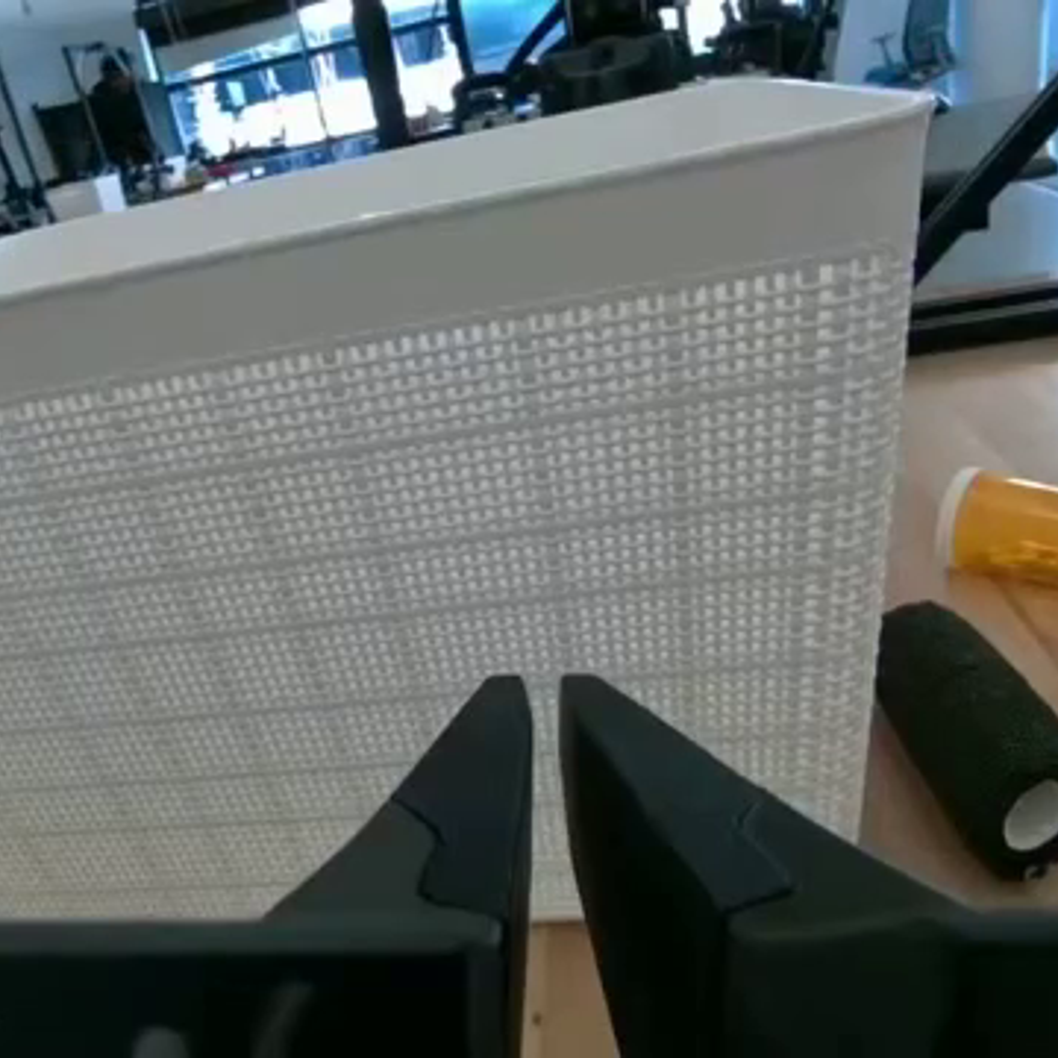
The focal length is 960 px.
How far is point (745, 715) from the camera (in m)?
0.239
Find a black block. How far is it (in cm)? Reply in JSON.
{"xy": [994, 733], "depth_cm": 28.6}
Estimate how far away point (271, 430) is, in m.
0.210
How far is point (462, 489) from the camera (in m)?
0.213
